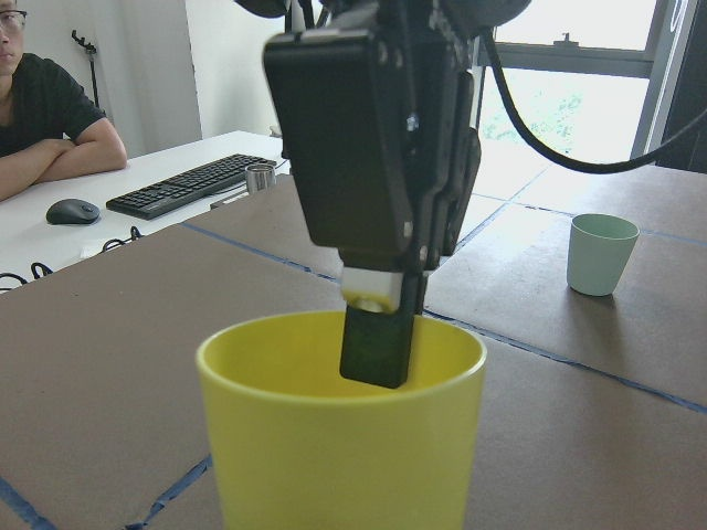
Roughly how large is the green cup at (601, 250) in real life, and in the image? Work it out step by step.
Actual size ≈ 10.0 cm
Opposite edges: (594, 295), (607, 216)
Size in pixels = √((607 − 594)² + (295 − 216)²) = 80 px
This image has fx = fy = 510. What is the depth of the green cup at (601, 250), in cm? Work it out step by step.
Distance from the camera = focal length × actual size / size in pixels = 510 × 10.0 / 80 = 63.8 cm
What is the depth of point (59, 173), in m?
1.279
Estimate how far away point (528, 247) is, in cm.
74.5
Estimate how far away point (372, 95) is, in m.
0.154
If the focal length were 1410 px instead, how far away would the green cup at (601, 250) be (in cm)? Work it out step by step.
Distance from the camera = focal length × actual size / size in pixels = 1410 × 10.0 / 80 = 176.2 cm
